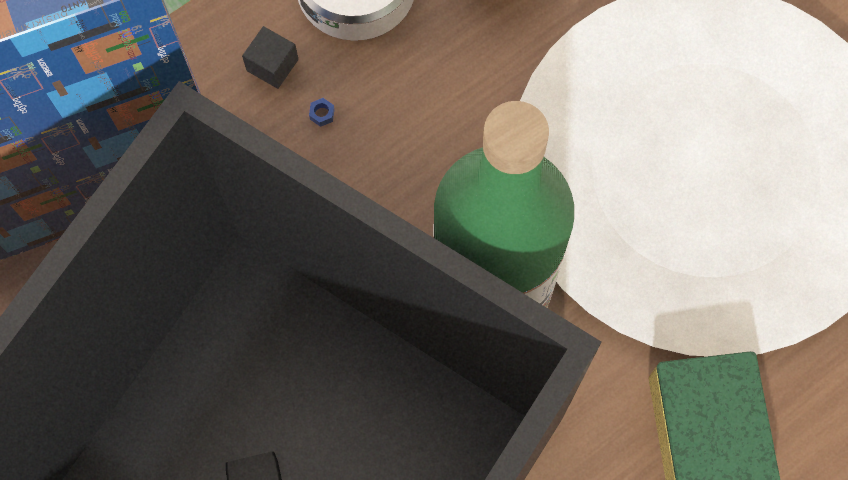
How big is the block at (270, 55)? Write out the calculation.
Physical size ~ 3.3 cm
Edge pixels: (257, 76), (283, 37)
Size in the image = sqrt((283 - 257)**2 + (76 - 37)**2) = 47 px
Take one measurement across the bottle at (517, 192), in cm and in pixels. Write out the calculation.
Physical size ~ 7.0 cm
Edge pixels: (461, 158), (572, 226)
Size in the image = sqrt((572 - 461)**2 + (226 - 158)**2) = 130 px
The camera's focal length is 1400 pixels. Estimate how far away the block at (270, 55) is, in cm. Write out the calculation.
Distance from the camera = focal length * physical size / size in the image = 1400 * 3.3 / 47 = 98.3 cm
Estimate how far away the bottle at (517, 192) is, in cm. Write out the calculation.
Distance from the camera = focal length * physical size / size in the image = 1400 * 7.0 / 130 = 75.4 cm
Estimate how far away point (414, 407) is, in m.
0.907
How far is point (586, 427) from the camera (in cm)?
90.5
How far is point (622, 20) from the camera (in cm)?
97.7
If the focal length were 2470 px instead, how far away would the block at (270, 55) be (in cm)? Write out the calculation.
Distance from the camera = focal length * physical size / size in the image = 2470 * 3.3 / 47 = 173.4 cm
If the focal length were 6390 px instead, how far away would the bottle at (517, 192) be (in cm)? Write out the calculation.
Distance from the camera = focal length * physical size / size in the image = 6390 * 7.0 / 130 = 344.1 cm
